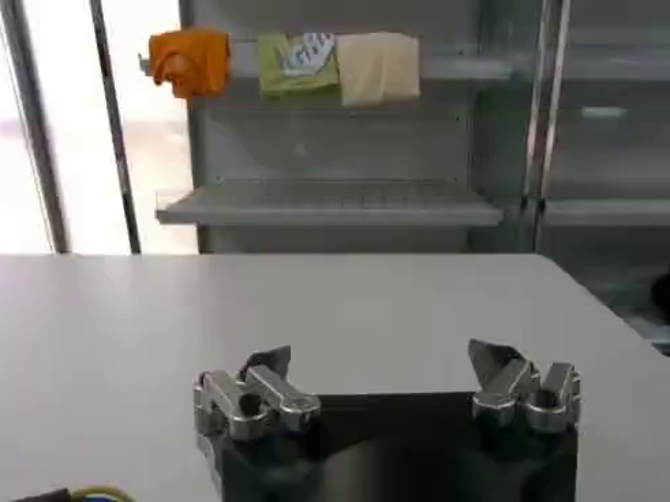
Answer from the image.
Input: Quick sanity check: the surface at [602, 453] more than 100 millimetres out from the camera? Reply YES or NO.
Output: YES.
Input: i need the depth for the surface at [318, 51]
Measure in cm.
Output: 108 centimetres, roughly.
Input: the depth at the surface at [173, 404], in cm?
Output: Around 34 centimetres.
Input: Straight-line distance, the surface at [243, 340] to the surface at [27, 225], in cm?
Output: Close to 194 centimetres.
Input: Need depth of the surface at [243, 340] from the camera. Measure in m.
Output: Depth: 0.43 metres.
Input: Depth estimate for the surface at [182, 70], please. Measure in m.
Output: The depth is 1.09 metres.
